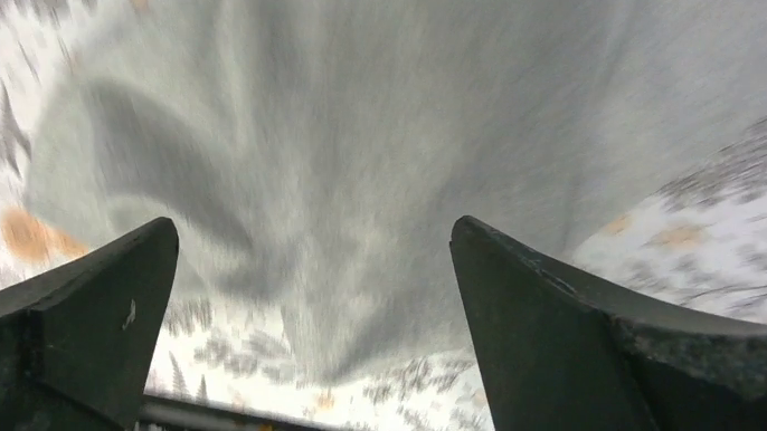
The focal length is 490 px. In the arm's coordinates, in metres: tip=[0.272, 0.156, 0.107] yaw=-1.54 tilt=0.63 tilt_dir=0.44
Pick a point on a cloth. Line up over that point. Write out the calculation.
Cloth: at (596, 1)
Spot straight below the gripper: (374, 143)
Error right in the picture ≈ 0.093 m
Error up in the picture ≈ 0.068 m
Picture right, in the arm's axes = (cos(yaw), sin(yaw)) = (cos(-1.54), sin(-1.54)) = (0.031, -1.000)
Picture up, in the arm's axes = (-sin(yaw), cos(yaw)) = (1.000, 0.031)
Move = error right · picture right + error up · picture up = 0.093 · (0.031, -1.000) + 0.068 · (1.000, 0.031) = (0.071, -0.091) m
Goal = tip + move = (0.272, 0.156) + (0.071, -0.091) = (0.343, 0.065) m
Length of the move = √(0.071² + (-0.091)²) = 0.115 m
Lined up to begin with (within 0.02 m)? 0.115 ≥ 0.02, so no
